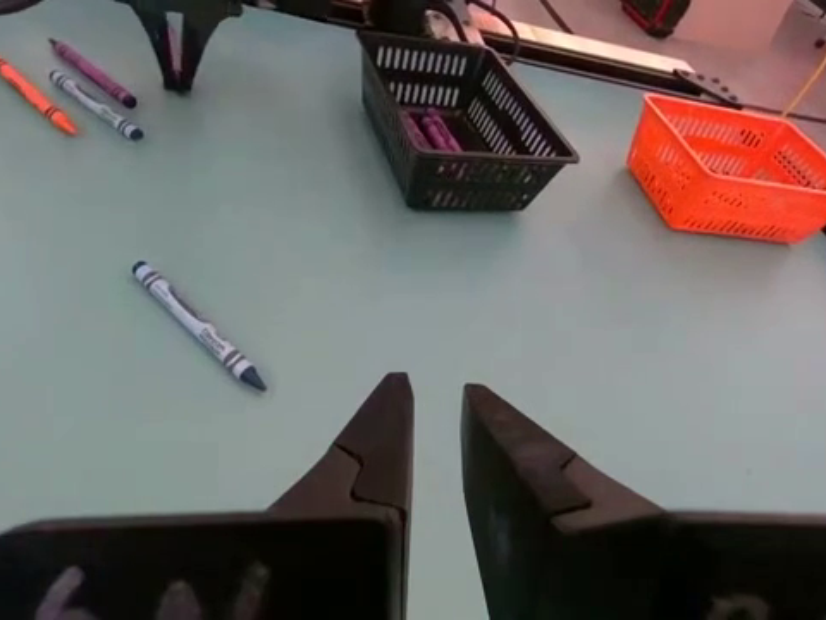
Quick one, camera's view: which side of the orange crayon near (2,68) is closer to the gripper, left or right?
right
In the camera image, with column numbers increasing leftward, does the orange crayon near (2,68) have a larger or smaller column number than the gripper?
larger
